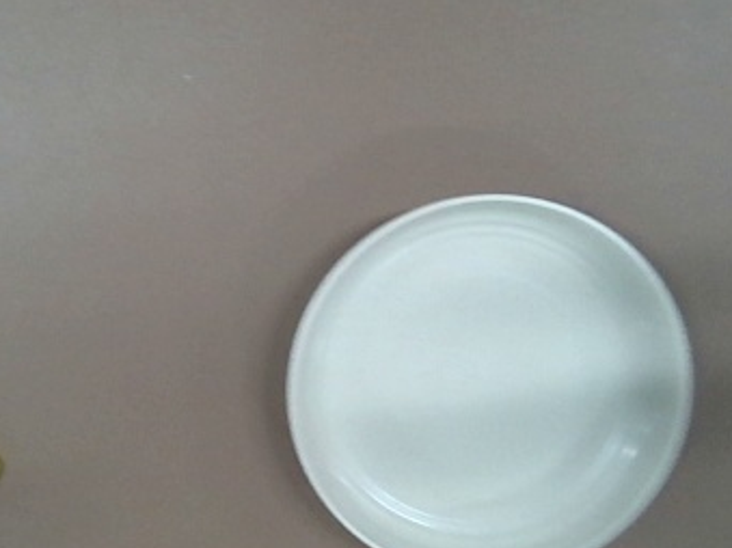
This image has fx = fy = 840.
Query: Point to the beige plate, then give the depth in cm.
Result: 491,387, 44 cm
Query: How far is the surface at 141,7 located from the surface at 139,376? Roughly is fine.
Result: 19 cm
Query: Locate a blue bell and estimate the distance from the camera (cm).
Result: no blue bell in view
